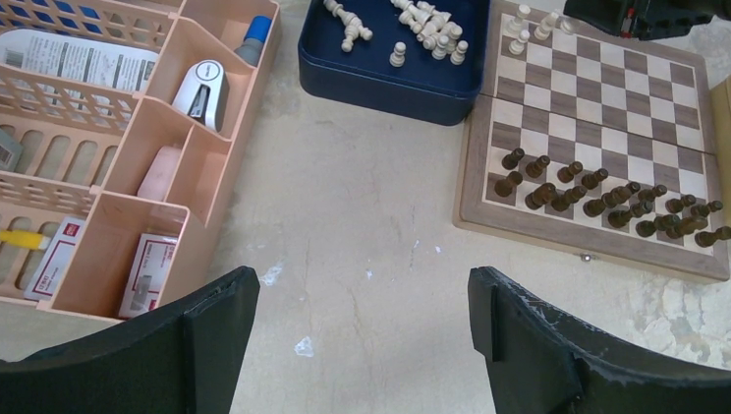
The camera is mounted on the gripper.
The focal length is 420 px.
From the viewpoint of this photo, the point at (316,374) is 36.0 centimetres away.
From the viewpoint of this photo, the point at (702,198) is 42.9 centimetres away.
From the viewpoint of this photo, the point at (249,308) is 13.9 centimetres away.
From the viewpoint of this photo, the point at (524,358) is 9.6 centimetres away.
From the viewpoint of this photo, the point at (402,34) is 48.5 centimetres away.
